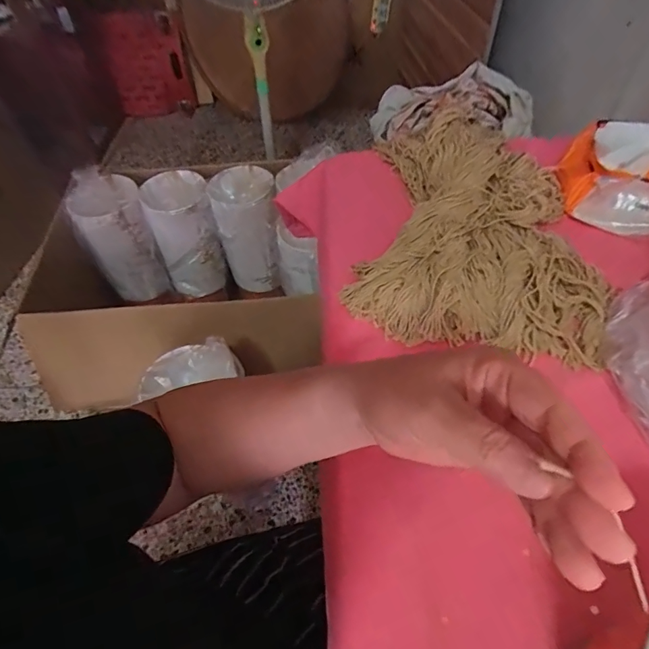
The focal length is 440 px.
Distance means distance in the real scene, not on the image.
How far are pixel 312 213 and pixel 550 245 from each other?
1.176ft

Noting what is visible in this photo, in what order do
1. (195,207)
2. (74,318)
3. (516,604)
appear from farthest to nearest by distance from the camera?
(195,207), (74,318), (516,604)

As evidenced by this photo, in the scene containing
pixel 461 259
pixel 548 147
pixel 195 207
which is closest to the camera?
pixel 461 259

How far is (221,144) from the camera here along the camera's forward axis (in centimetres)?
209.7

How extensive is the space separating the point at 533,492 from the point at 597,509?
22mm

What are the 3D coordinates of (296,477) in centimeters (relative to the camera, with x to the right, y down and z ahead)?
(-7.0, 38.3, 110.3)

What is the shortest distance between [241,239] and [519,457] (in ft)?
3.497

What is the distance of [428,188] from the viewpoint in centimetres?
52.8

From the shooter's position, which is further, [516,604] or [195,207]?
[195,207]

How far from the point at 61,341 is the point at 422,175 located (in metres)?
0.785

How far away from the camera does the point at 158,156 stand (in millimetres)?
2410

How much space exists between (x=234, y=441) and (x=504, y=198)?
0.379 meters

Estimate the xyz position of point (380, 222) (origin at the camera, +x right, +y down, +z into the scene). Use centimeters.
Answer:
(7.5, -13.6, 59.3)

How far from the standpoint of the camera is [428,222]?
459mm

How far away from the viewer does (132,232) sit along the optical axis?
3.640 feet

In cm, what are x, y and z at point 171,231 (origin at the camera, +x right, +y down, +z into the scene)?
(-38.6, -23.4, 111.7)

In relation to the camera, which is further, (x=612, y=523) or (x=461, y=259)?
(x=461, y=259)

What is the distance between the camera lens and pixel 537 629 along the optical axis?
277 mm

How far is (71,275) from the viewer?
122.6 centimetres

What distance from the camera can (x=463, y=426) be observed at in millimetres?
187

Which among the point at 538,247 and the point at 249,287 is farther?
the point at 249,287

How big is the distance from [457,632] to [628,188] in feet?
1.559

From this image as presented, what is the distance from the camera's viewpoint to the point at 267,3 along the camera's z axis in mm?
1289
